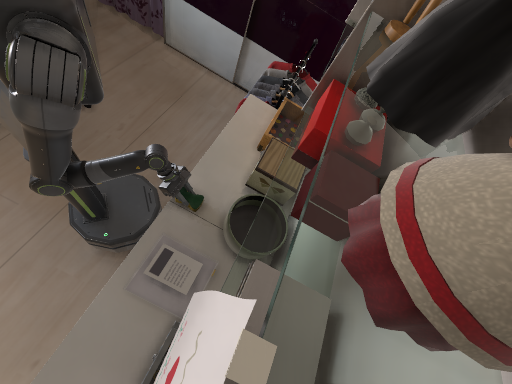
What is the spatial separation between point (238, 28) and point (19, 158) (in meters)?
2.107

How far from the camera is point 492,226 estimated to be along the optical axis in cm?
9.9

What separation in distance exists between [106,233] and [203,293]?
1406mm

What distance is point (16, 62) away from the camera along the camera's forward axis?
0.367 metres

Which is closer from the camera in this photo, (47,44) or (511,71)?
(511,71)

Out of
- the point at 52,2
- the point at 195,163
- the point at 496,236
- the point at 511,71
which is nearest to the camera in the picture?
the point at 496,236

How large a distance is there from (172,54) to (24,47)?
8.664 ft

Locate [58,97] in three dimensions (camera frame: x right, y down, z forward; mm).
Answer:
(-372, -178, 421)

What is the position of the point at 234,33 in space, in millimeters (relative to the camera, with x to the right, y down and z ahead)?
(-212, -1563, 2203)

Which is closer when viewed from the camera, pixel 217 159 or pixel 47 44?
pixel 47 44

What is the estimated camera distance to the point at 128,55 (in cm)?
235.9

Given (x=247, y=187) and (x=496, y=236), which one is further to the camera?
(x=247, y=187)

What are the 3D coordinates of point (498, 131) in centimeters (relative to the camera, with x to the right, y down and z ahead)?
(31.7, -7.9, 29.2)

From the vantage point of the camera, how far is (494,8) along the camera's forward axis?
202 millimetres

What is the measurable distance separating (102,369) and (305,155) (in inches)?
30.53

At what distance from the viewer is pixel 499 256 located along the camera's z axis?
0.314ft

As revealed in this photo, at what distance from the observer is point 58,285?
1.376 meters

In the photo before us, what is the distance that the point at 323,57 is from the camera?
2084mm

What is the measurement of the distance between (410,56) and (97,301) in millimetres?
897

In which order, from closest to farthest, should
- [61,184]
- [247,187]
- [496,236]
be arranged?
[496,236] < [61,184] < [247,187]

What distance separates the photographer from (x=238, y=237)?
0.866m

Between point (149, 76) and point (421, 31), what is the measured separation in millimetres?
2649

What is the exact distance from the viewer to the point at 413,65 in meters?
0.254
